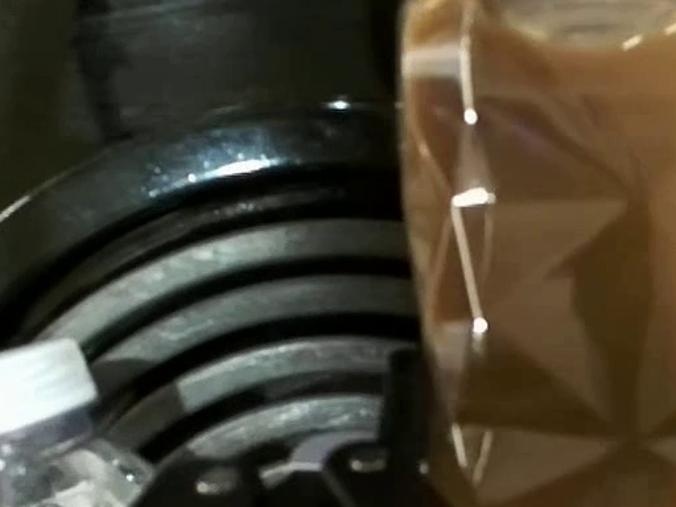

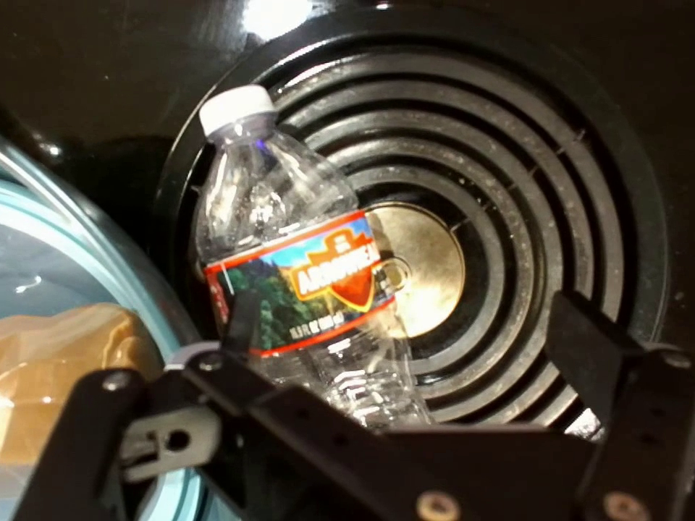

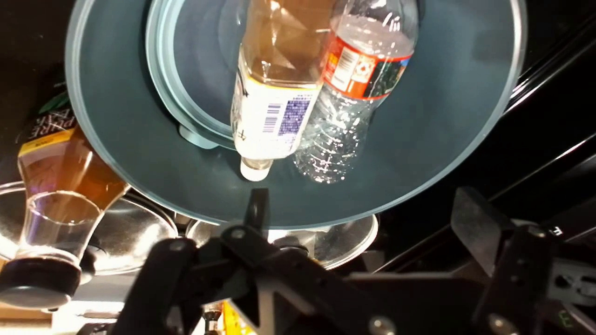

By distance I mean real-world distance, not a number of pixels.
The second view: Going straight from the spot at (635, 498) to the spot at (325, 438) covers 4 cm.
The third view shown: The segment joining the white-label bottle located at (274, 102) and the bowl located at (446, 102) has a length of 16 cm.
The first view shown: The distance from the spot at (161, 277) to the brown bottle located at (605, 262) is 10 cm.
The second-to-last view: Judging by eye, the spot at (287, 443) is 8 cm from the camera.
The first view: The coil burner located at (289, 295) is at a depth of 20 cm.
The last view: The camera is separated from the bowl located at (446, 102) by 30 cm.
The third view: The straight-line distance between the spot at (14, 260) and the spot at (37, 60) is 20 cm.
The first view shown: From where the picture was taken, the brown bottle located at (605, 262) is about 14 cm away.
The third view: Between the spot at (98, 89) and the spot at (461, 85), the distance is 28 cm.
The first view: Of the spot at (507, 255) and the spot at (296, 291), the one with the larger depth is the spot at (296, 291).
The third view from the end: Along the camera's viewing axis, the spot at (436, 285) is 15 cm out.
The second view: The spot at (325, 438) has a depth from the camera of 9 cm.
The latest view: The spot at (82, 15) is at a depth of 18 cm.
